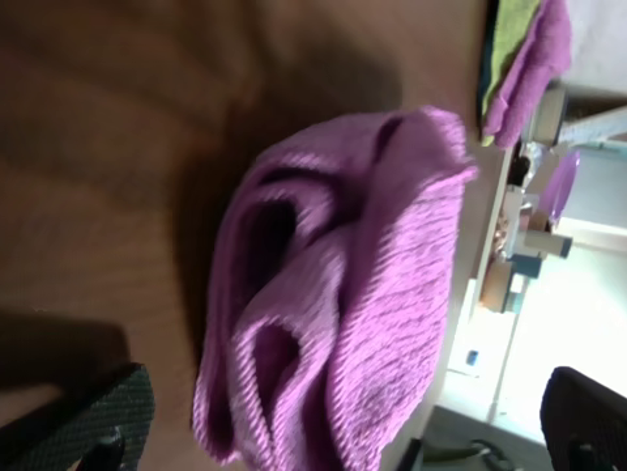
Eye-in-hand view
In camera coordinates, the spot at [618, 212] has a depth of 2758 mm.
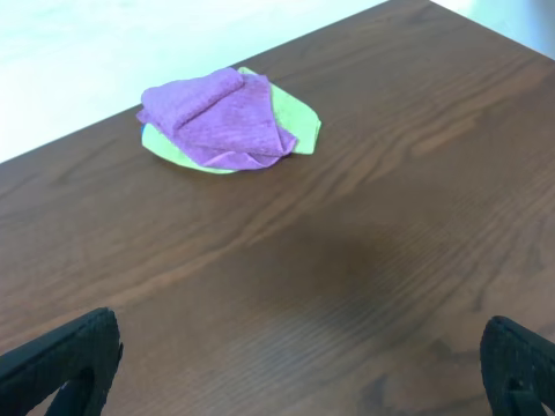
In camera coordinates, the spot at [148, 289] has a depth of 401 mm.
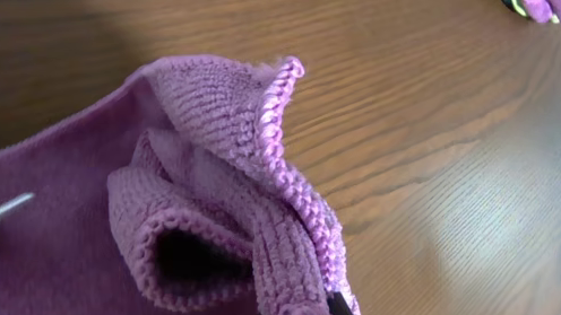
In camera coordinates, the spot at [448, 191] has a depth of 335 mm.
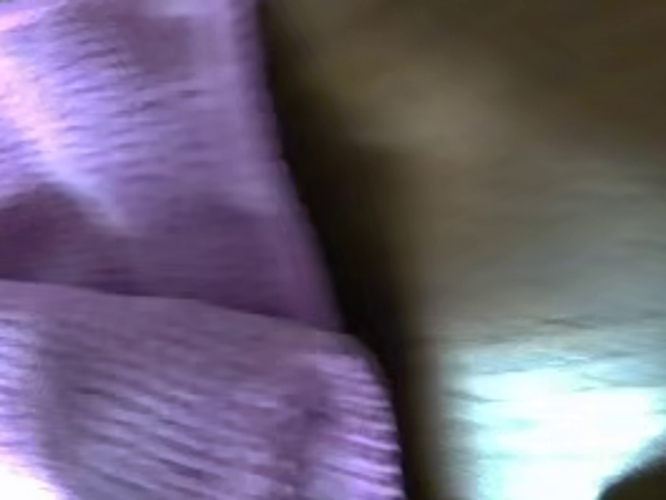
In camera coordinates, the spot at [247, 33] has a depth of 99 mm.
